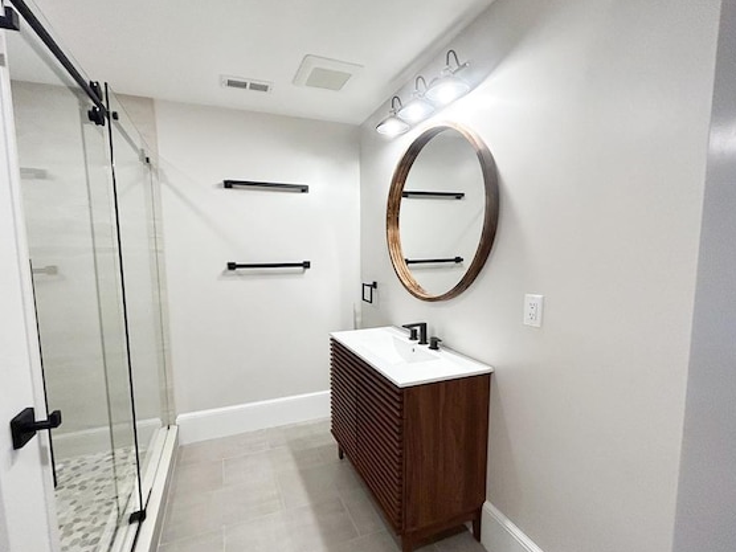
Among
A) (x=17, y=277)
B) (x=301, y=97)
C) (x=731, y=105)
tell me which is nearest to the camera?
(x=17, y=277)

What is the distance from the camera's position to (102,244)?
1536 mm

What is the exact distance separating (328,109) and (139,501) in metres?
2.54

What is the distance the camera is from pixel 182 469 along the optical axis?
2.07 meters

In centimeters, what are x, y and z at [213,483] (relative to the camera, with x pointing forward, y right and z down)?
(194, -91, 122)

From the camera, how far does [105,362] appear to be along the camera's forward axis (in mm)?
1556

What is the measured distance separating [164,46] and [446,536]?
2700 mm

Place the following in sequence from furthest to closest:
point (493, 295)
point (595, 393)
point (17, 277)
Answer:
point (493, 295)
point (595, 393)
point (17, 277)

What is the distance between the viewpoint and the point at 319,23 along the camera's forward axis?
1.55 meters

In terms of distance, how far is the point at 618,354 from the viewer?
108cm

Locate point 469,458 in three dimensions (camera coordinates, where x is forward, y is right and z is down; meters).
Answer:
(1.53, 0.44, 0.81)

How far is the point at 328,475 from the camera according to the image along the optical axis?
2042 mm

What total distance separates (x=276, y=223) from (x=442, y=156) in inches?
51.5

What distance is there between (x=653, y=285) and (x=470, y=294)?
0.74 m

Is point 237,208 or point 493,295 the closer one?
point 493,295

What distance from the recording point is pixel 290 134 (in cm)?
258

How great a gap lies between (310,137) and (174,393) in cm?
211

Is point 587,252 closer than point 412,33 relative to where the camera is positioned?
Yes

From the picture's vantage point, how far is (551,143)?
1.28 m

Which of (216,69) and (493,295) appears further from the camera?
(216,69)

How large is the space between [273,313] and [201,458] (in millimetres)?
1081

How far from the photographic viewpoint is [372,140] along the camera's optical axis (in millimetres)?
2592

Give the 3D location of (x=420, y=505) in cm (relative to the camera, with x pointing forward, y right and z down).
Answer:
(143, 22, 96)
